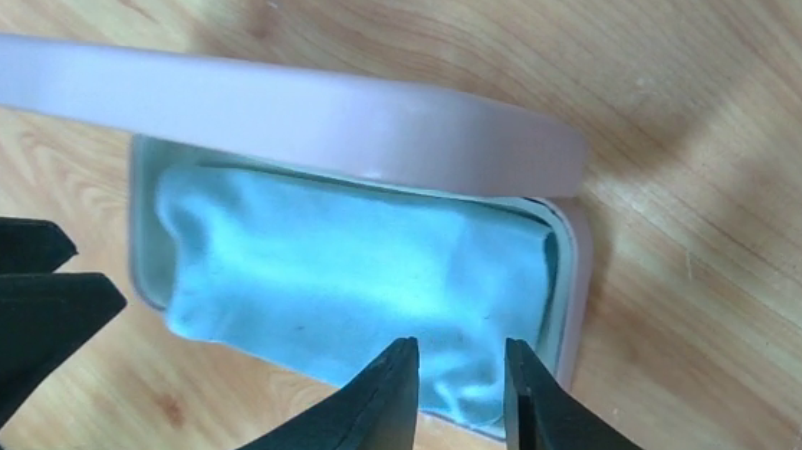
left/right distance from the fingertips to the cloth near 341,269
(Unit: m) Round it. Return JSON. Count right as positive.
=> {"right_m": -0.04}
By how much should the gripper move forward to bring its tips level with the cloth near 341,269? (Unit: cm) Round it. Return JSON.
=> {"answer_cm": 4}
